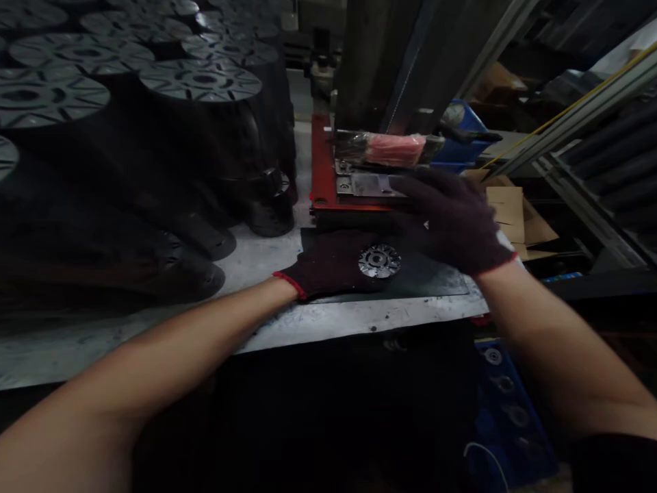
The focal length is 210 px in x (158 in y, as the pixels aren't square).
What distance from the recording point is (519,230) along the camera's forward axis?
55.6 cm

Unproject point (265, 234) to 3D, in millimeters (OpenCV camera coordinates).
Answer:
(-99, -26, 363)

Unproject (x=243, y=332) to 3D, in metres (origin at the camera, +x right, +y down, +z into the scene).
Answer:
(-0.096, 0.130, 0.258)

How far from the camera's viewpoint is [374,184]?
0.272 m

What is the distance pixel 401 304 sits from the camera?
31.6cm

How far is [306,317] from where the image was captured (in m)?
0.305

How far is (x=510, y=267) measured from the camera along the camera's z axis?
0.203 metres

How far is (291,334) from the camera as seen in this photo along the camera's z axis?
29.1 centimetres

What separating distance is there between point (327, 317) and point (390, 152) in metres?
0.295

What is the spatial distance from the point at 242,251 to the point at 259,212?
0.102 meters

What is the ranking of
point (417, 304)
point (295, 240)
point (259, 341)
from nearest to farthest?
1. point (259, 341)
2. point (417, 304)
3. point (295, 240)

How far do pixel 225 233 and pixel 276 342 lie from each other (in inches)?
8.17

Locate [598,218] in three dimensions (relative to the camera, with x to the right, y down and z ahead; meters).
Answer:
(0.742, -0.101, 0.500)

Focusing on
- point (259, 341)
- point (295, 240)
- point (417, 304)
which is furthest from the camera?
point (295, 240)

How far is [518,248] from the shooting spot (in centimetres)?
51.4

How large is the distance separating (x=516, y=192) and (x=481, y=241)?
603 mm

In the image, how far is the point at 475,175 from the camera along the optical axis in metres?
0.672

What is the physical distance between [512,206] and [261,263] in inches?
28.02

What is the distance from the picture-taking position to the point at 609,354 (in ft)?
0.575

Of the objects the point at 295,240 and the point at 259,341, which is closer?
the point at 259,341

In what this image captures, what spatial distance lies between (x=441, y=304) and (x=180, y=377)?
0.340 meters

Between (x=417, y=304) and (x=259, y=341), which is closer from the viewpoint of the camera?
(x=259, y=341)
